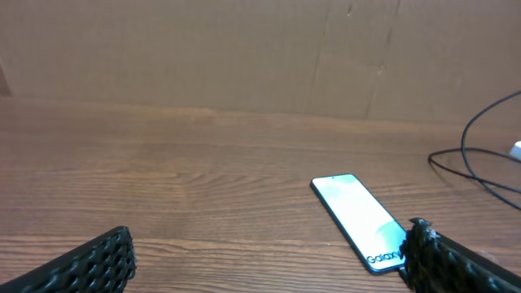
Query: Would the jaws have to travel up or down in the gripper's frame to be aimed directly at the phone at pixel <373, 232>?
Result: down
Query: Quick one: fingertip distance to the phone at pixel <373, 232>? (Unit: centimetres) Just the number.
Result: 26.7
